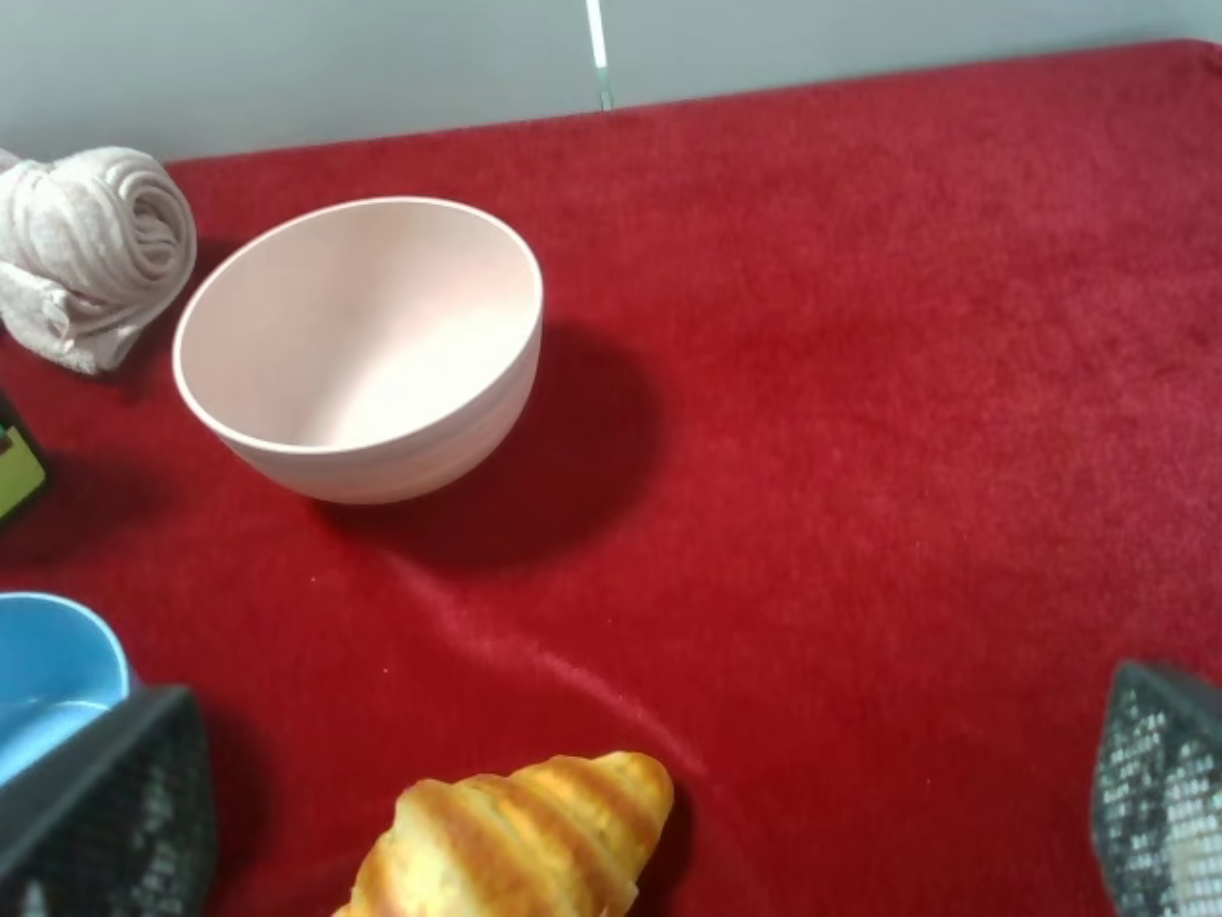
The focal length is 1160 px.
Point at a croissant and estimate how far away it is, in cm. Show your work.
Pixel: (514, 841)
Edge pixels: (384, 833), (661, 833)
Size in pixels = 661 - 384 = 277 px
Physical size ≈ 8.7 cm
Distance = focal length × physical size / size in pixels = 1160 × 8.7 / 277 = 36.4 cm
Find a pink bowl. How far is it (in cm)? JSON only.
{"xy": [356, 342], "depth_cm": 54.0}
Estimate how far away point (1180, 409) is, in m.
0.49
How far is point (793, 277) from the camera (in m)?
0.56
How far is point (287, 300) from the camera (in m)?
0.52
